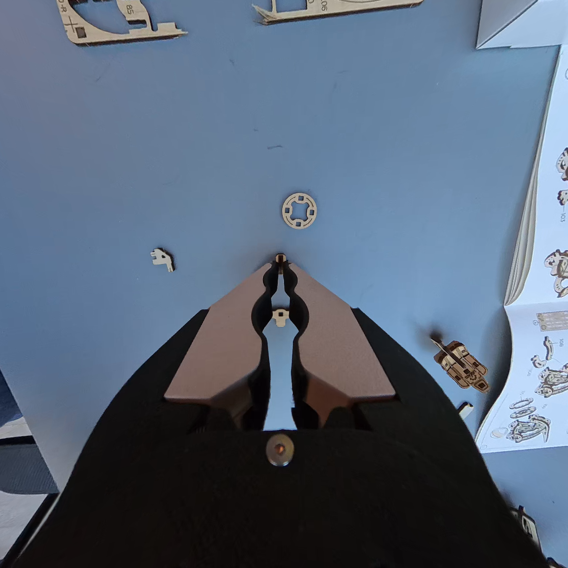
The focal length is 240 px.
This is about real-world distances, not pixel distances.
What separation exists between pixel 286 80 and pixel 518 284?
0.20 meters

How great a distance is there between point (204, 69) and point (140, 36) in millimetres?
33

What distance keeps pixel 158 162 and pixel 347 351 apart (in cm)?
14.9

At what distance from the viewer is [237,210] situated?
152mm

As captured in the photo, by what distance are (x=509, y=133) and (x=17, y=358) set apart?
36.6 centimetres

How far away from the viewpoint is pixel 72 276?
0.16 m

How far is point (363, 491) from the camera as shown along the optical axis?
4.4 cm

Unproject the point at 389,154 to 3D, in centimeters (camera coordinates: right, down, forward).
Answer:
(6.4, -7.9, 14.5)

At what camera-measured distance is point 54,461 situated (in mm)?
208

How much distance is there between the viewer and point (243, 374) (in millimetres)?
70

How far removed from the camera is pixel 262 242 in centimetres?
15.8

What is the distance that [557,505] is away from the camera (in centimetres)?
24.8

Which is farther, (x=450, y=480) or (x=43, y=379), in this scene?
(x=43, y=379)

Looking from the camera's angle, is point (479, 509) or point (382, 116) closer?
point (479, 509)

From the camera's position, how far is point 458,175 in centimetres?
14.9

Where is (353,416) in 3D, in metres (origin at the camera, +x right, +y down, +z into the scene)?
(0.018, 0.034, 0.061)

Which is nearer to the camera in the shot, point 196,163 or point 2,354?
point 196,163

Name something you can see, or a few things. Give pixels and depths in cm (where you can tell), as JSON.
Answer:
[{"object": "small wooden sub-assembly", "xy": [461, 369], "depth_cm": 17.0}, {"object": "open booklet", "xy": [547, 276], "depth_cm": 16.0}, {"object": "grey table", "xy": [399, 184], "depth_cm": 15.0}, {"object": "wooden ring", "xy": [299, 210]}]
